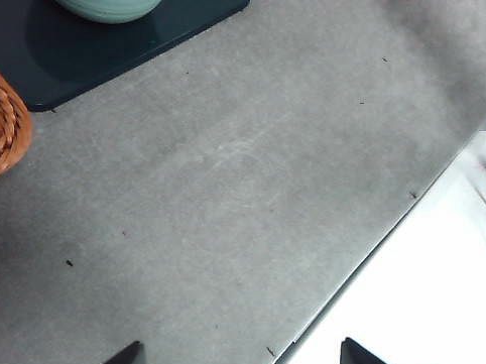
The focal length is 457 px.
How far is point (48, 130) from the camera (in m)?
0.34
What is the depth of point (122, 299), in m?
0.32
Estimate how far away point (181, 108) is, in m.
0.39
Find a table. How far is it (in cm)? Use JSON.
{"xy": [216, 182], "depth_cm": 37.8}
